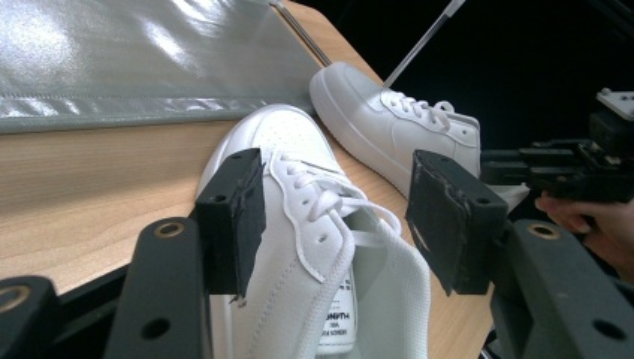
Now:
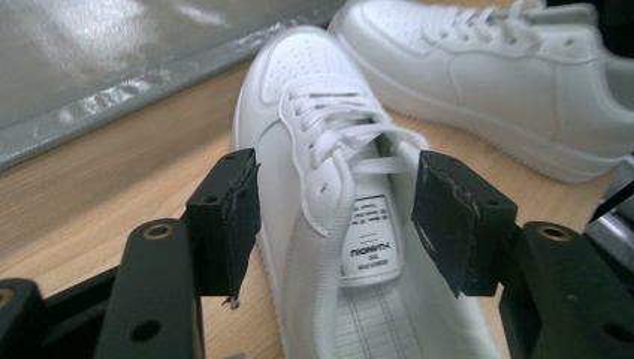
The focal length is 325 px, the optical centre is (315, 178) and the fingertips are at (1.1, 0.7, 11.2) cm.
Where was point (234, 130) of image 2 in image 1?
[205, 175]
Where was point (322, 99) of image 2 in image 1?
[311, 168]
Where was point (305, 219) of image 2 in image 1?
[300, 264]
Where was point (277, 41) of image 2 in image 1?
[270, 110]
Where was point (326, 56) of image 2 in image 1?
[311, 135]
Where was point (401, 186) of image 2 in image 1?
[367, 260]
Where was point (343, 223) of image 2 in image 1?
[342, 272]
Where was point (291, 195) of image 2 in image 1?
[281, 243]
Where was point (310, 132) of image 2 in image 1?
[303, 190]
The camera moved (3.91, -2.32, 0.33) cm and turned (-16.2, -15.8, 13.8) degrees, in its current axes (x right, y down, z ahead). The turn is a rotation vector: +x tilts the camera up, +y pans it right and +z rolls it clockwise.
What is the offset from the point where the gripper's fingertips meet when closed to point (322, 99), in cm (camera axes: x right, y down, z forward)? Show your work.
Match in image 1: (311, 168)
Lens distortion: small
With the camera's turn undone = (311, 168) rotated by (16.2, 15.8, -13.8) degrees = (390, 61)
Shift in x = 390 − 322 = 68 px
Pixels from centre = 390 − 315 = 75 px
Depth = (focal length × move right − pixels from centre × move ahead) / shift = (325 × 3.91 − 75 × 0.33) / 68 = (1270.75 − 24.75) / 68 = 1246 / 68 = 18.3 cm
Right of the camera = (x − centre x) × depth / focal length = (322 − 315) × 18.3 / 325 = 0.4 cm
Down from the camera = (y − centre y) × depth / focal length = (99 − 178) × 18.3 / 325 = -4.4 cm
Offset = (right, down, depth) − fingertips = (0.4, -4.4, 18.3) − (1.1, 0.7, 11.2) = (-0.7, -5.1, 7.1) cm
If I closed now, would that point be between the fingertips? no
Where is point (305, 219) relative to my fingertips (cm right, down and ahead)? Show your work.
Match in image 1: (300, 264)
Lens distortion: small
With the camera's turn undone = (300, 264) rotated by (16.2, 15.8, -13.8) degrees = (400, 162)
Shift in x = 400 − 305 = 95 px
Pixels from centre = 400 − 315 = 85 px
Depth = (focal length × move right − pixels from centre × move ahead) / shift = (325 × 3.91 − 85 × 0.33) / 95 = (1270.75 − 28.05) / 95 = 1242.7 / 95 = 13.1 cm
Right of the camera = (x − centre x) × depth / focal length = (305 − 315) × 13.1 / 325 = -0.4 cm
Down from the camera = (y − centre y) × depth / focal length = (219 − 178) × 13.1 / 325 = 1.7 cm
Offset = (right, down, depth) − fingertips = (-0.4, 1.7, 13.1) − (1.1, 0.7, 11.2) = (-1.5, 1.0, 1.9) cm
If I closed now, would that point be between the fingertips? maybe
